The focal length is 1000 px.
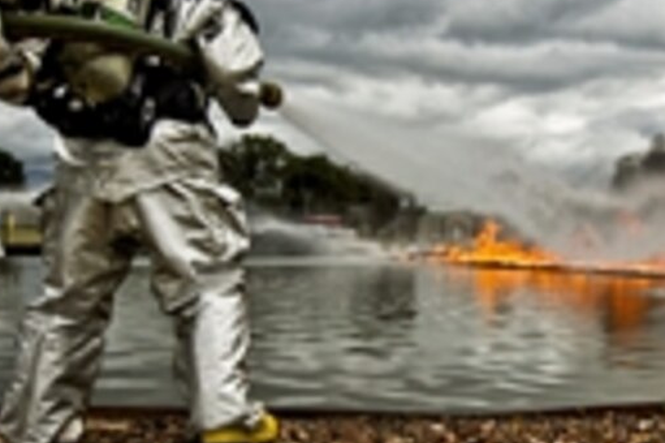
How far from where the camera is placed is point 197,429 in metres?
4.04

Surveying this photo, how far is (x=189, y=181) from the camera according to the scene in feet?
13.6

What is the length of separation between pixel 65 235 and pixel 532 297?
879 centimetres

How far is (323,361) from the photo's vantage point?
6705mm

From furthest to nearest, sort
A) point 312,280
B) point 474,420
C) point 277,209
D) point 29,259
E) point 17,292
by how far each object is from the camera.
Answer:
point 277,209 > point 29,259 > point 312,280 > point 17,292 > point 474,420

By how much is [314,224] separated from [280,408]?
2513 centimetres

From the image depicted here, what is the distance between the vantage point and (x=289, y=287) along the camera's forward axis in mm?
12857

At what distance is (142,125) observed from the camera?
160 inches

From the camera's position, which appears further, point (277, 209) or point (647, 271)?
point (277, 209)

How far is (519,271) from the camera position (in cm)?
1790

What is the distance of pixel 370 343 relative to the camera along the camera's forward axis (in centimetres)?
757

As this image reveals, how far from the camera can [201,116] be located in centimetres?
426

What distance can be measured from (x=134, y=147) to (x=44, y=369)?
98 centimetres

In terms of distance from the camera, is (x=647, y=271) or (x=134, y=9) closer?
(x=134, y=9)

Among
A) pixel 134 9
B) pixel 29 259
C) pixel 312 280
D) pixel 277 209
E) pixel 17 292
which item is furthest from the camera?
pixel 277 209

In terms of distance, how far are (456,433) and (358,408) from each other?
2.38 ft

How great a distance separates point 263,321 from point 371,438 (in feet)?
14.9

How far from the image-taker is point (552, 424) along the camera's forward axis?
4.86m

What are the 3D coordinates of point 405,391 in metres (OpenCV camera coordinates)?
(0.40, 0.95, 5.76)

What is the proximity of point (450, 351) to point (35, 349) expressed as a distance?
151 inches

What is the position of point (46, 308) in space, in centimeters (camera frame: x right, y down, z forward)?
(-121, 37, 414)

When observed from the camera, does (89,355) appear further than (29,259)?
No

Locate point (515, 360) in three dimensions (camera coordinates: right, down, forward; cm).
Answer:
(124, 94, 705)
